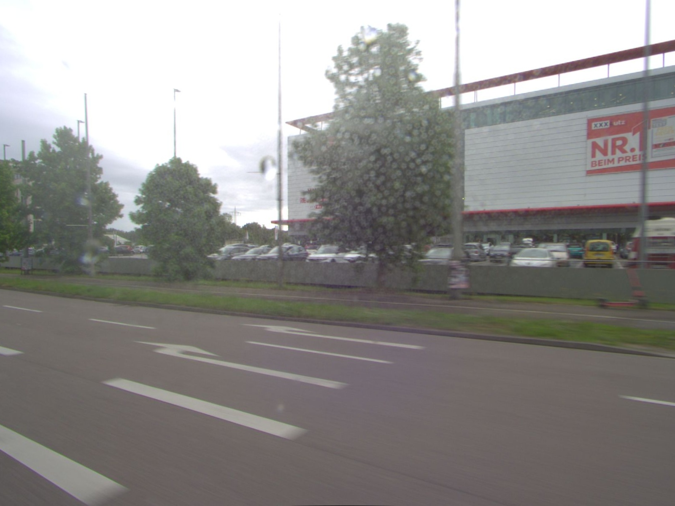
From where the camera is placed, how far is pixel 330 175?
15.3 meters

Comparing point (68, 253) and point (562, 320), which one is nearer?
point (562, 320)

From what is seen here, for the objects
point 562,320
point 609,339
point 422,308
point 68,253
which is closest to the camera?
point 609,339

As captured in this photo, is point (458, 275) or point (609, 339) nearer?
point (609, 339)

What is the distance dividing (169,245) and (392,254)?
12.1 m

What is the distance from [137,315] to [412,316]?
771cm

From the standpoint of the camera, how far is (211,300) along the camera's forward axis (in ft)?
44.3

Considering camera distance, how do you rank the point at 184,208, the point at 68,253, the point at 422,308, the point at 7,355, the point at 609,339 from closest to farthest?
the point at 7,355, the point at 609,339, the point at 422,308, the point at 184,208, the point at 68,253

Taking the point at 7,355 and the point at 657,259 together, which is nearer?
the point at 7,355

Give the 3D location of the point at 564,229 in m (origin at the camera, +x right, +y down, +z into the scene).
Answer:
(35.18, -3.49, 63.99)

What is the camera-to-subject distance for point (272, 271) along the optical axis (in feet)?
88.8

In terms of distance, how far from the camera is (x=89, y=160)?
2702 centimetres

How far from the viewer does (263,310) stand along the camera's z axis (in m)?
11.8

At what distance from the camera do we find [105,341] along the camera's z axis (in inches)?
305

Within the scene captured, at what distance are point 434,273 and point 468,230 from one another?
54.4 m

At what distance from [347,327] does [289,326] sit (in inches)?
54.7

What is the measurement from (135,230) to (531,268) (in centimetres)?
1960

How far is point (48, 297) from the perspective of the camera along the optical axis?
1648cm

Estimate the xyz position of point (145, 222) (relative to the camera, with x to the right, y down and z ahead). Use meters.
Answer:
(-10.00, -1.55, 21.71)

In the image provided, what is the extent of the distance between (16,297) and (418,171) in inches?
642

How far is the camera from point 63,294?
1800 centimetres

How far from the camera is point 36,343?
753cm

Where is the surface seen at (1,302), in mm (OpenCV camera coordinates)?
(-11725, 1644, 14511)
